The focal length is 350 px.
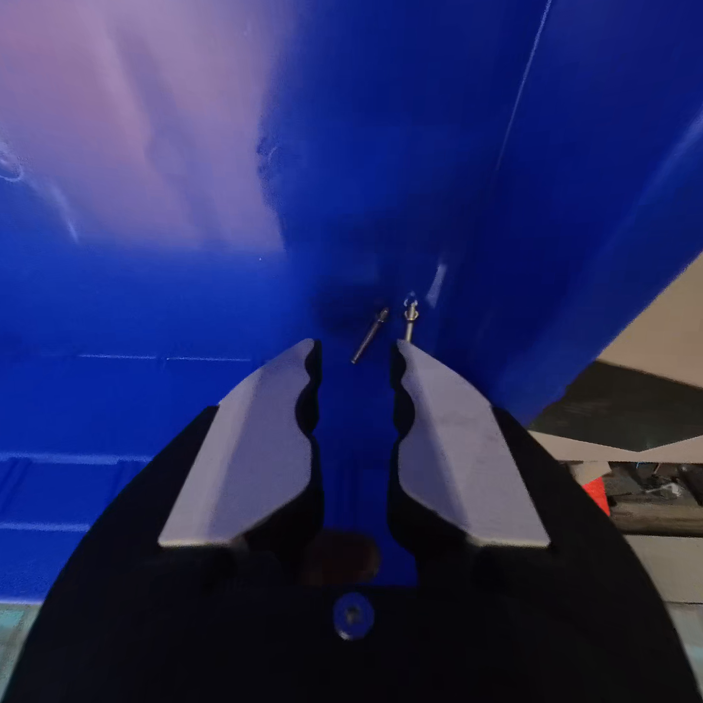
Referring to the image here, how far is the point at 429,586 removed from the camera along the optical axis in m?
0.053

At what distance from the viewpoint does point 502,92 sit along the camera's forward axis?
82 millimetres

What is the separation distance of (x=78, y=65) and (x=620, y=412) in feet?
0.868

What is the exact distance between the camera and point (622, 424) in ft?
0.692

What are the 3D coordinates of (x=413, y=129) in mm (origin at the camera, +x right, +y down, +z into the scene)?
(16, -54, 89)

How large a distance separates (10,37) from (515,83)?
10.8cm

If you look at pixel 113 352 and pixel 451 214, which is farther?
pixel 113 352

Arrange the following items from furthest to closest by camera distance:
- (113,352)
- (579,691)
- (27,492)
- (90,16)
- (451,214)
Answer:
(113,352) > (27,492) > (451,214) > (90,16) > (579,691)

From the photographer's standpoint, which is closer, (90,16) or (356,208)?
(90,16)

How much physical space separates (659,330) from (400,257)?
4.54 inches

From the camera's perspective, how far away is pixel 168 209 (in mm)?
110

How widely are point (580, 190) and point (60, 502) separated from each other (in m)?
0.196

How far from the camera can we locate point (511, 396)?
0.309 feet

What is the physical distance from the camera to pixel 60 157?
0.099 m

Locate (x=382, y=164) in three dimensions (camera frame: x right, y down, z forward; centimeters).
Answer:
(0.9, -4.9, 9.6)

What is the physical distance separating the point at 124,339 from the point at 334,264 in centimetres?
10.8

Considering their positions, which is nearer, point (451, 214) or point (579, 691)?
point (579, 691)

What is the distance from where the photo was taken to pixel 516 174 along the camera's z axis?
0.279 ft

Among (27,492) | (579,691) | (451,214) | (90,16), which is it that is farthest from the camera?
(27,492)

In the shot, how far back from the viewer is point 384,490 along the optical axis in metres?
0.138

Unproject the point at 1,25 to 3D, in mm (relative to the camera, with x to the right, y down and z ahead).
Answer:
(-72, -67, 78)

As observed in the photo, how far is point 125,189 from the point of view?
10.5cm

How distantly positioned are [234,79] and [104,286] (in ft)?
0.308
